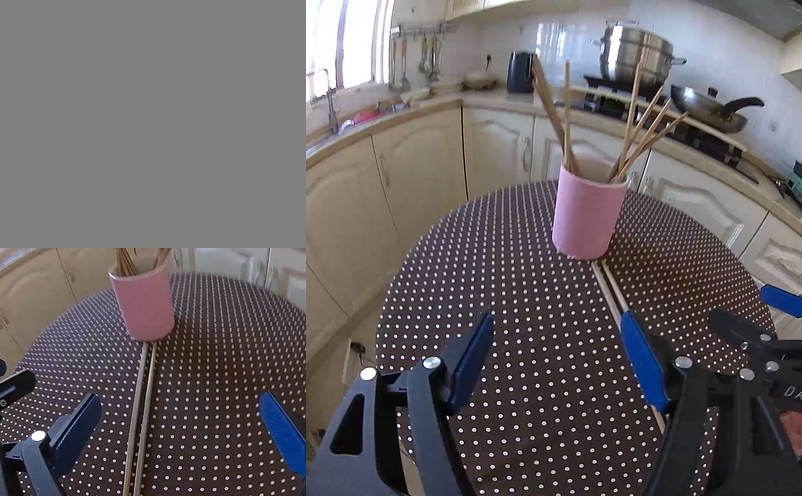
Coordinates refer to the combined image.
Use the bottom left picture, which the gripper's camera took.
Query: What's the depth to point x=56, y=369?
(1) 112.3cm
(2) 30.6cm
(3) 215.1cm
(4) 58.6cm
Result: 2
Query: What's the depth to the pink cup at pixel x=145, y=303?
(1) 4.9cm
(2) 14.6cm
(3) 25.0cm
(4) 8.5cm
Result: 3
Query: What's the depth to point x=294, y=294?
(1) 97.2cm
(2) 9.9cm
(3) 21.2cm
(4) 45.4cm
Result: 4
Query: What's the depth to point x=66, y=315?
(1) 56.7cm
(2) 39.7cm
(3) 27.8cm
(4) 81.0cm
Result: 2
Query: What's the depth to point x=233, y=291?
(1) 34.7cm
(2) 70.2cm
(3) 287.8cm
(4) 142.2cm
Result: 1
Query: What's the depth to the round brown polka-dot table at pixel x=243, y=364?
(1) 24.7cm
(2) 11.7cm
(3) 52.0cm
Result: 1
